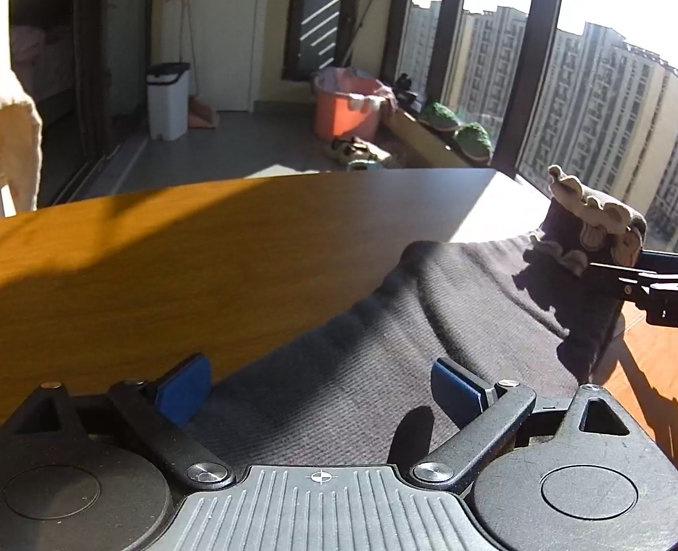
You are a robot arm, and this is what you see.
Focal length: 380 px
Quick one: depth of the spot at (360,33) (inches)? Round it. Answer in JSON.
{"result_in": 85}
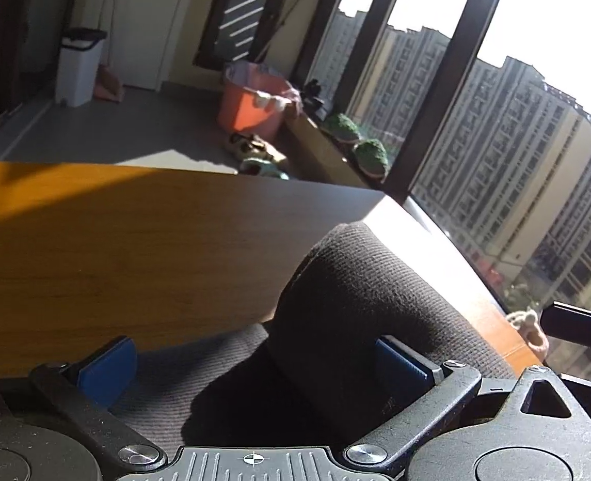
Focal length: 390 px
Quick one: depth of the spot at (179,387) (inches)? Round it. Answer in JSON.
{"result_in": 6}
